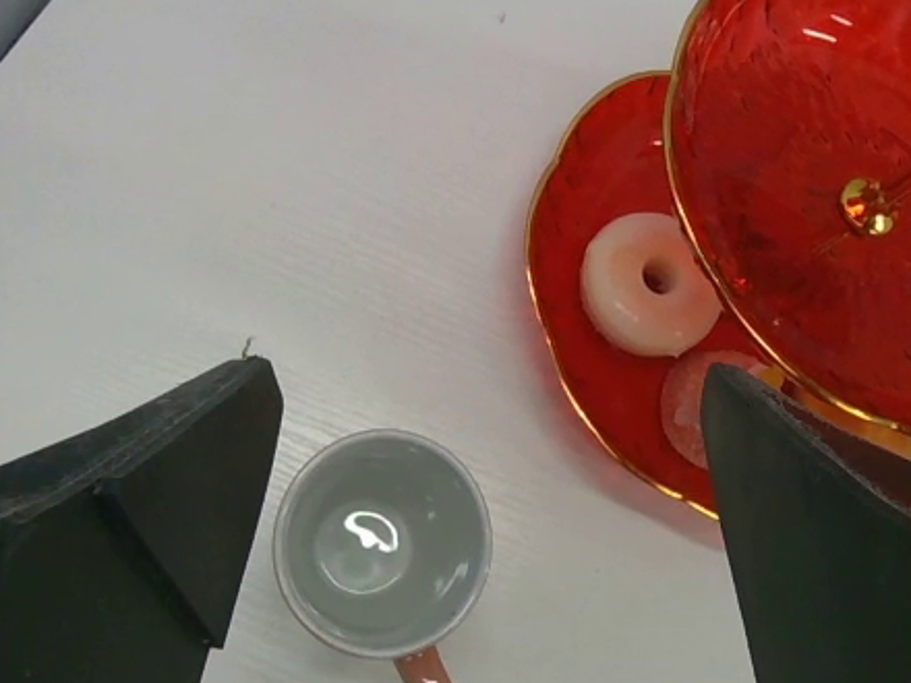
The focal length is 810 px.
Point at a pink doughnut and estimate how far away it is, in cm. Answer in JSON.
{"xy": [651, 299], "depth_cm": 36.8}
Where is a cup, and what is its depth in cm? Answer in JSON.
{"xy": [384, 526], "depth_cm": 28.6}
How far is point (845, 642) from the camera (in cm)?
8.5
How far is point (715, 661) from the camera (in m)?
0.35
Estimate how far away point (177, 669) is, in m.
0.11
